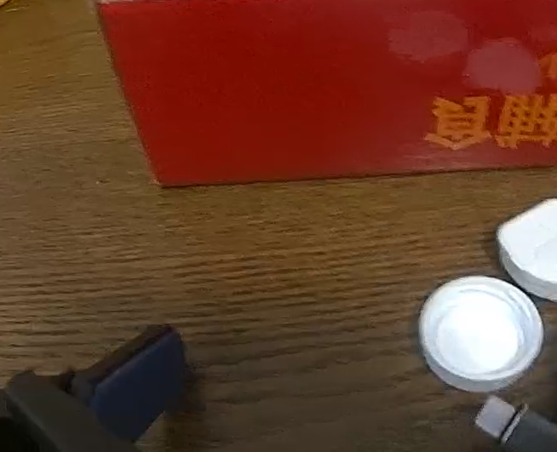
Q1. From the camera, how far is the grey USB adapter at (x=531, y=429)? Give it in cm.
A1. 12.7 centimetres

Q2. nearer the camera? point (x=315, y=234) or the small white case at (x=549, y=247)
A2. The small white case at (x=549, y=247)

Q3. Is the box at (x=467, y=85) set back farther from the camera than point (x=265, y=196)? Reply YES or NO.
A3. NO

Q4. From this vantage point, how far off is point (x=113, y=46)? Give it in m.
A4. 0.165 metres

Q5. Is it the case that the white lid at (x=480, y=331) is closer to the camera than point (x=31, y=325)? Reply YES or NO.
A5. YES

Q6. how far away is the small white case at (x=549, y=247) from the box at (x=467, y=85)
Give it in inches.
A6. 2.0 inches

